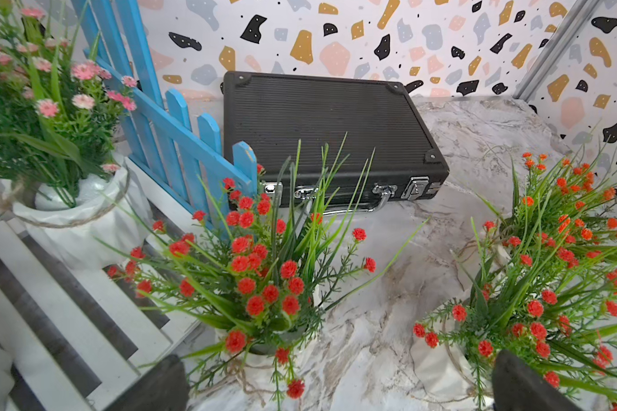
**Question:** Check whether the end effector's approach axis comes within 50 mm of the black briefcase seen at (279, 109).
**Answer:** No.

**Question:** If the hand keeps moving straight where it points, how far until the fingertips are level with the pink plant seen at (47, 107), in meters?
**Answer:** 0.113 m.

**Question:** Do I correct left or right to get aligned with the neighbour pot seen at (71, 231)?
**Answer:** Left.

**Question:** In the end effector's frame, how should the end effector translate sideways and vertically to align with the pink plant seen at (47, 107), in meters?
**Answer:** Left by 0.166 m; up by 0.052 m.

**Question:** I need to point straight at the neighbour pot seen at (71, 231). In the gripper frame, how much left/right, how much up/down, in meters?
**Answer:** Left by 0.214 m; down by 0.046 m.

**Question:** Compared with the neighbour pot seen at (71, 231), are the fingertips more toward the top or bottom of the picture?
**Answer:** Bottom.

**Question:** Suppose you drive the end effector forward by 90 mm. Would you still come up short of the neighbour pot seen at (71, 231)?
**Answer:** Yes.

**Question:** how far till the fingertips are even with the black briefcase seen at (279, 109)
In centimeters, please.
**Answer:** 35.1 cm.

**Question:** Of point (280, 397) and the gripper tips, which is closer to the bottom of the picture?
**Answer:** Point (280, 397).

